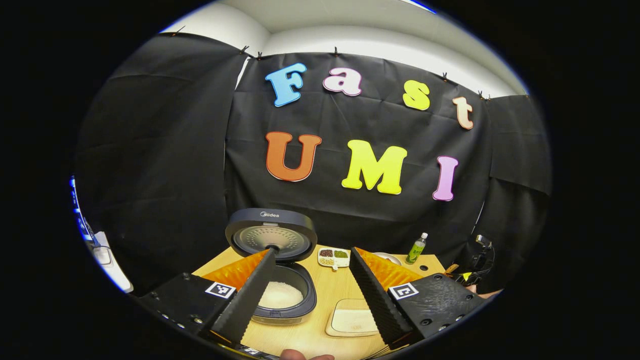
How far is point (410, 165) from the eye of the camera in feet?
2.778

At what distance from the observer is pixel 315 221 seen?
0.919m

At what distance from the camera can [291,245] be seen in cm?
38.1

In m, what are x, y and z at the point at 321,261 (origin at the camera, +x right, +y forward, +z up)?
(0.007, 0.660, -0.425)

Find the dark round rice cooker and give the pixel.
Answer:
(279,302)

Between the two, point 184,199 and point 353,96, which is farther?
point 353,96

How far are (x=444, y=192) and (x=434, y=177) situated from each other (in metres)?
0.136

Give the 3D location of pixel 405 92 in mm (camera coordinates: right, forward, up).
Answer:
(546, 783, 637)

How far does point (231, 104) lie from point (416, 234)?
154.1 centimetres

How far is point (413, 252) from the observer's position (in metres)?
0.639

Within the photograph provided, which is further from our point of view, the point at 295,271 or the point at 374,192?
the point at 374,192

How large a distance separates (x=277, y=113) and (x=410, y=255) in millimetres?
1175

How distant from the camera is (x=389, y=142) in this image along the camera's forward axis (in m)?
0.852

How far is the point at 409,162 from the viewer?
847 millimetres

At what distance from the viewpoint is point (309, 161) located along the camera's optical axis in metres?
0.893

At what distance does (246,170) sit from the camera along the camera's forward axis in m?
0.905

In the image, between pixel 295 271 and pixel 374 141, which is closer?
pixel 295 271

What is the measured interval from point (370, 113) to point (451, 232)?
1.075 metres
